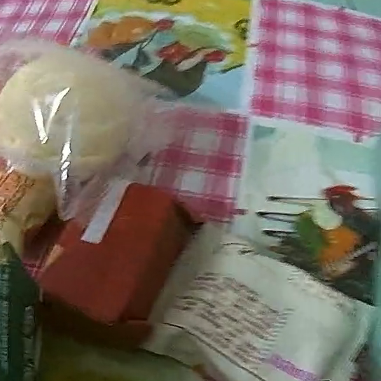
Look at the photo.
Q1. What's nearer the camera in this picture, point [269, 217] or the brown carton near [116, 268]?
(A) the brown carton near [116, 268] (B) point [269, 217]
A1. (A) the brown carton near [116, 268]

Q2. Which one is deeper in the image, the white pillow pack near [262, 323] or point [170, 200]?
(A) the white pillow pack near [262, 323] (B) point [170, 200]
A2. (B) point [170, 200]

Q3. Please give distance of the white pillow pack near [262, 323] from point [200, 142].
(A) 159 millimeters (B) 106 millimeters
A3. (B) 106 millimeters

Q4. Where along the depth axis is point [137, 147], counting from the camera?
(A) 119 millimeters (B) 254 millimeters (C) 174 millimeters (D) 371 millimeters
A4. (C) 174 millimeters

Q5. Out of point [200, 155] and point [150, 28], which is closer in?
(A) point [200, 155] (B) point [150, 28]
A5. (A) point [200, 155]

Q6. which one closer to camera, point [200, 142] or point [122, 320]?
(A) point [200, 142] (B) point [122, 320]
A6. (B) point [122, 320]

